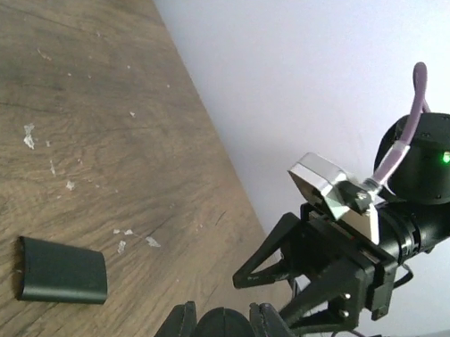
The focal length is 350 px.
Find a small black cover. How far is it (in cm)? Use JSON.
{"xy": [61, 273], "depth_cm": 22.2}
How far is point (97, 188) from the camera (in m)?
0.304
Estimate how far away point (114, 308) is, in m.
0.264
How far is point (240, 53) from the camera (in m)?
0.726
